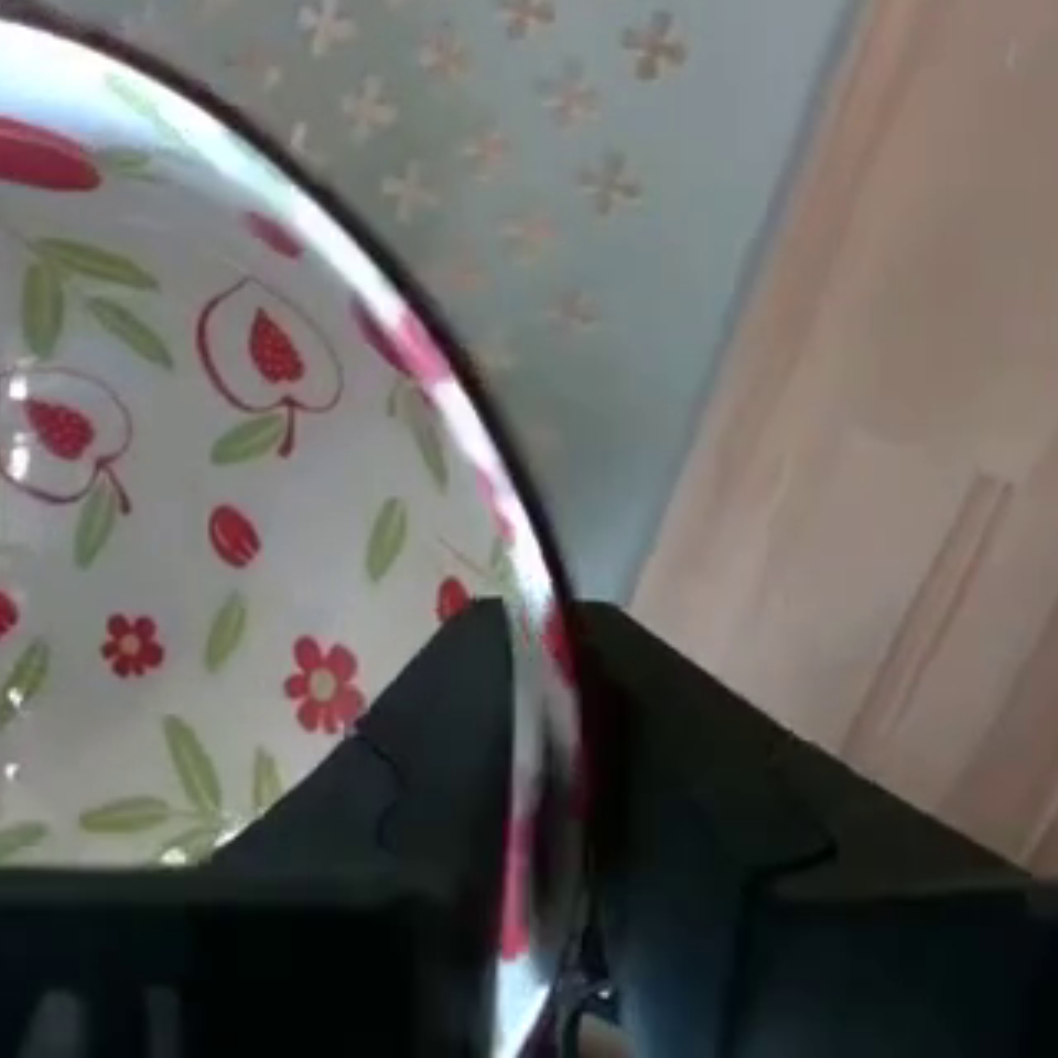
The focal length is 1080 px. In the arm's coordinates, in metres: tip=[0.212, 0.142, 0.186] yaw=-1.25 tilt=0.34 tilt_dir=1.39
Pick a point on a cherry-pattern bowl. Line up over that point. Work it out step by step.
Cherry-pattern bowl: at (34, 497)
Spot straight below the gripper: (607, 576)
Error right in the image ≈ -0.075 m
Error up in the image ≈ 0.009 m
Image right, in the arm's axes = (cos(yaw), sin(yaw)) = (cos(-1.25), sin(-1.25)) = (0.315, -0.949)
Image up, in the arm's axes = (-sin(yaw), cos(yaw)) = (0.949, 0.315)
Move = error right * image right + error up * image up = -0.075 * (0.315, -0.949) + 0.009 * (0.949, 0.315) = (-0.015, 0.074) m
Target = tip + move = (0.212, 0.142) + (-0.015, 0.074) = (0.197, 0.216) m
Distance to move = sqrt((-0.015)^2 + 0.074^2) = 0.076 m
Already lined up (within 0.02 m)? 0.076 >= 0.02, so no
